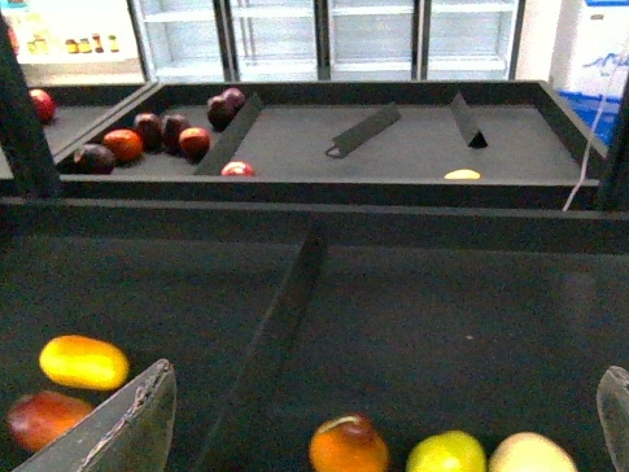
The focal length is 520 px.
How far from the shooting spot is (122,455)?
0.258ft

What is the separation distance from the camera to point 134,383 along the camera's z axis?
0.292ft

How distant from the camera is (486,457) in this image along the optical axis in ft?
1.692

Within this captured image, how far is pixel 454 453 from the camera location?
0.479m

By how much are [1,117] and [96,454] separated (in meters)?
1.089

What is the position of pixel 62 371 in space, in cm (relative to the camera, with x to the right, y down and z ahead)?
(-31.1, 16.8, 64.5)

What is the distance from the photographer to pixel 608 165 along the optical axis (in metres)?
0.859

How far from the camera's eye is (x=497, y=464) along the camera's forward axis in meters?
0.473

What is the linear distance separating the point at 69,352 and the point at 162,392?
0.643m

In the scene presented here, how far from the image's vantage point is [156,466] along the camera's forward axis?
89 mm

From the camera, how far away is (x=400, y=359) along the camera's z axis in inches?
26.84

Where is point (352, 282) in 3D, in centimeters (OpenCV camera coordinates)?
(6.2, 7.5, 83.2)

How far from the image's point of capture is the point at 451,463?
0.470 metres

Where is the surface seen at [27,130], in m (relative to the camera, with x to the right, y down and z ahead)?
(-0.538, -0.198, 1.010)
